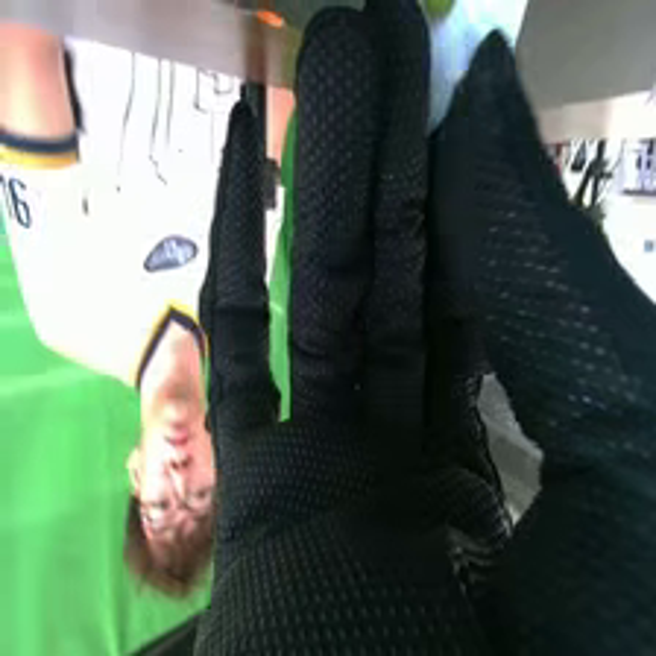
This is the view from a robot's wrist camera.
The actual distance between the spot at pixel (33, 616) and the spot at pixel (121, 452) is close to 36.6 cm.
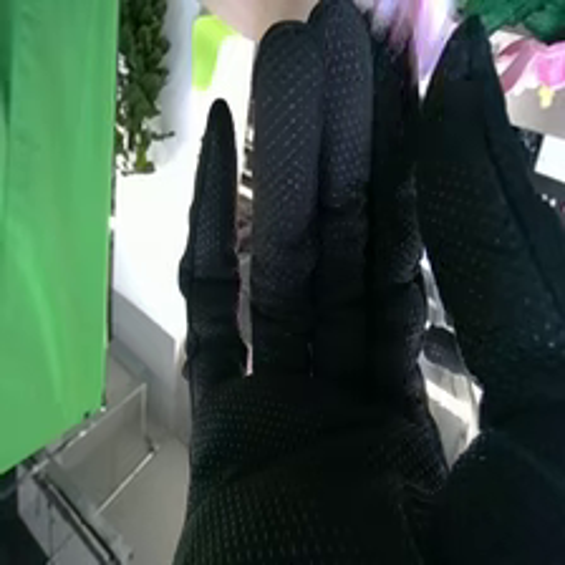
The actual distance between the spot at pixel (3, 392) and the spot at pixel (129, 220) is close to 236.6 cm.
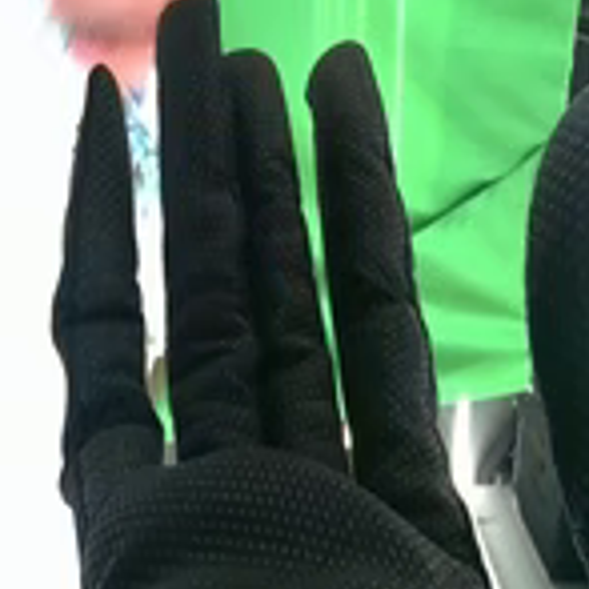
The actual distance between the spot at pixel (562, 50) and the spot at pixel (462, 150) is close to 34.9 cm.
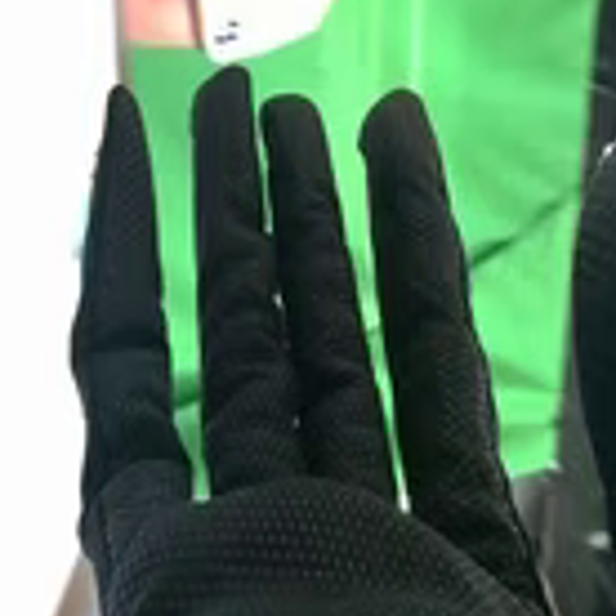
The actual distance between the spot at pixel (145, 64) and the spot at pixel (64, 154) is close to 111.0 cm.
